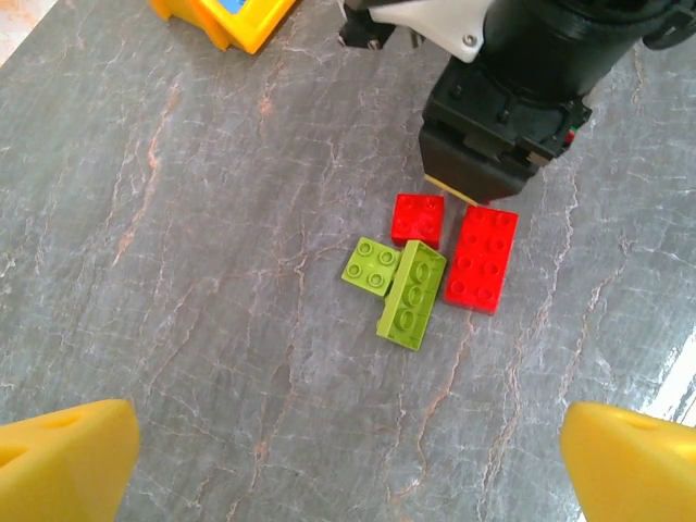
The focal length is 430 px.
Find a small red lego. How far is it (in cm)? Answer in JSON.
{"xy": [419, 212], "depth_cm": 28.2}
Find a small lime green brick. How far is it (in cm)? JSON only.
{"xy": [409, 301], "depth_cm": 26.5}
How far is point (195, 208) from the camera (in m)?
0.35
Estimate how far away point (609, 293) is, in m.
0.26
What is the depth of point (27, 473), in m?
0.06
